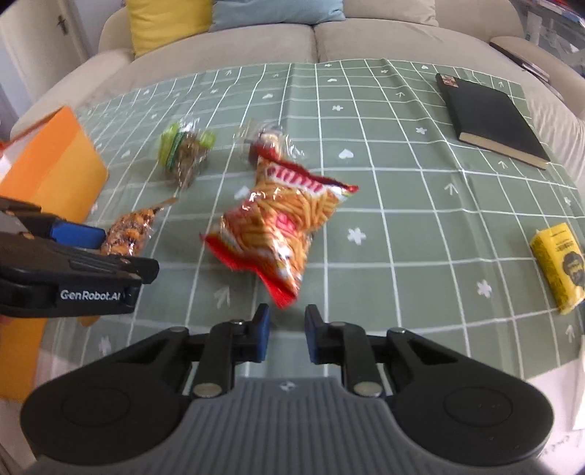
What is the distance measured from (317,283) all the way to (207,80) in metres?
0.44

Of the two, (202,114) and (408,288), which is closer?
(408,288)

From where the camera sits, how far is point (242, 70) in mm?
428

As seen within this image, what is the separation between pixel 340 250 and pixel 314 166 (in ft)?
0.30

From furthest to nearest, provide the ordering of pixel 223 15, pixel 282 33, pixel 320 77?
pixel 223 15 → pixel 282 33 → pixel 320 77

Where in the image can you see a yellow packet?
(558, 267)

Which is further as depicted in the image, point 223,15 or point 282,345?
point 223,15

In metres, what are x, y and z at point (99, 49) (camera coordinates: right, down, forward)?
(-0.873, -0.913, 0.784)

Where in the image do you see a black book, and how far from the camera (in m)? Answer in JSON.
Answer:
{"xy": [490, 117], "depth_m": 0.260}

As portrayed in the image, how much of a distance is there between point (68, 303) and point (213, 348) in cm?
6.0

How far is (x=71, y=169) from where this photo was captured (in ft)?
0.71

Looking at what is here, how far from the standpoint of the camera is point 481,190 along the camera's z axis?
0.682 feet

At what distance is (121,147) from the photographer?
326 mm

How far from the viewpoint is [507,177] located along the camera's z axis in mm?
214

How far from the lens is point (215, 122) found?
1.030 ft

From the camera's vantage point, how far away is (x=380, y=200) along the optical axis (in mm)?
213

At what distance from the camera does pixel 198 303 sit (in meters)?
0.18

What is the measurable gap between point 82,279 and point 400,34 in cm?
76.2

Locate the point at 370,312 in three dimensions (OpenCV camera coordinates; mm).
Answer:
(52, 42, 164)
